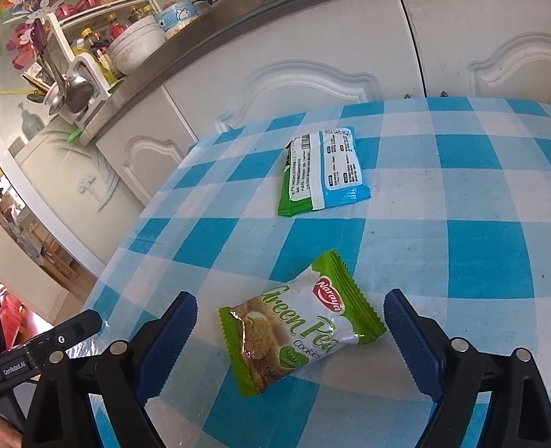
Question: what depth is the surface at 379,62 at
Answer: 25.5 centimetres

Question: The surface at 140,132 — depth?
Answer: 50.5 centimetres

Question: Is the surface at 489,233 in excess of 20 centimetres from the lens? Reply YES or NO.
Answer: NO

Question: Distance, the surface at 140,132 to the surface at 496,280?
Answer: 64.6 centimetres

